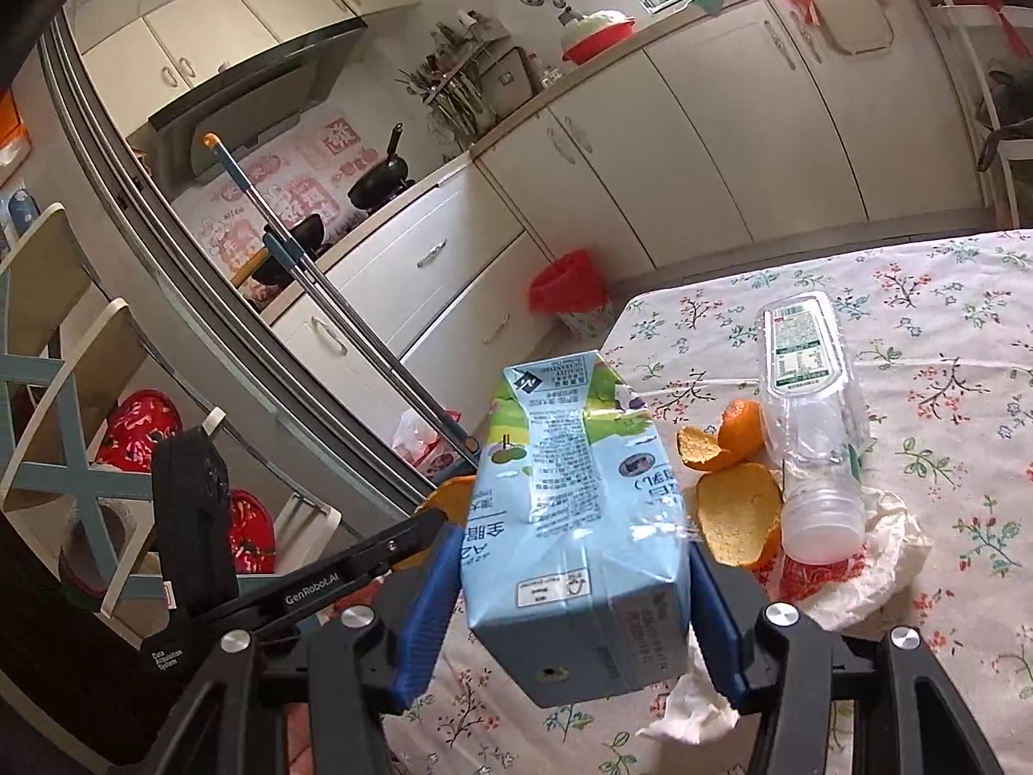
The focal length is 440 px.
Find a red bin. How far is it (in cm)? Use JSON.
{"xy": [569, 288], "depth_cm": 136.8}
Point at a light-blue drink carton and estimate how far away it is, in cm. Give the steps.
Location: (569, 516)
Edges: (462, 548), (684, 511)
Span in pixels = √((684 − 462)² + (548 − 511)²) = 225 px
Actual span ≈ 5.5 cm
Depth = focal length × actual span ÷ span in pixels = 440 × 5.5 ÷ 225 = 10.8 cm
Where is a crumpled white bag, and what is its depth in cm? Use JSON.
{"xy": [875, 559], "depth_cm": 14.5}
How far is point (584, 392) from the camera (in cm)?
16.6
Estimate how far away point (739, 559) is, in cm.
19.8
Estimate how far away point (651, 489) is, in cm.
10.9
